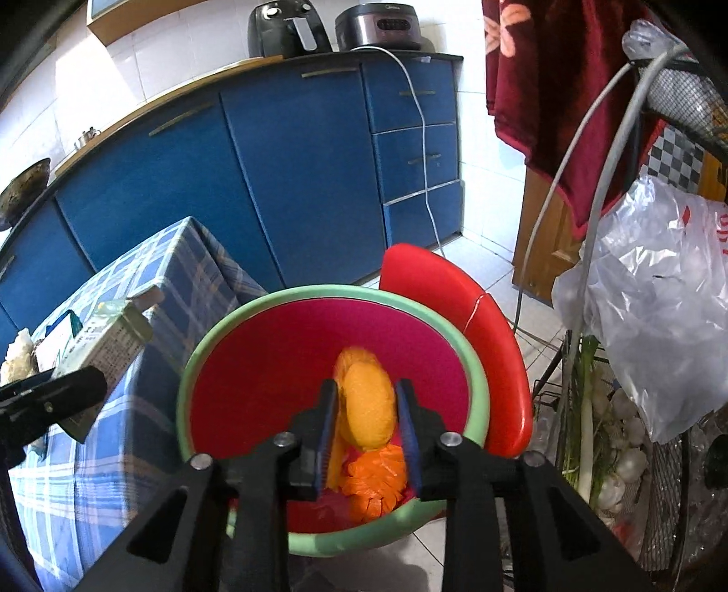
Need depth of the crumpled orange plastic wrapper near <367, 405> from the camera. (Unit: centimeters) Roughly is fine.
11
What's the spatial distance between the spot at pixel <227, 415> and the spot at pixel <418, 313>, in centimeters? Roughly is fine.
21
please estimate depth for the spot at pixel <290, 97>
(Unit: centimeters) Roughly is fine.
51
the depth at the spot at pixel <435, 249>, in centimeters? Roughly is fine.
112
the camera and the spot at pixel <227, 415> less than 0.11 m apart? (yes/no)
no
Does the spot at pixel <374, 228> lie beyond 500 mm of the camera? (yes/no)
yes
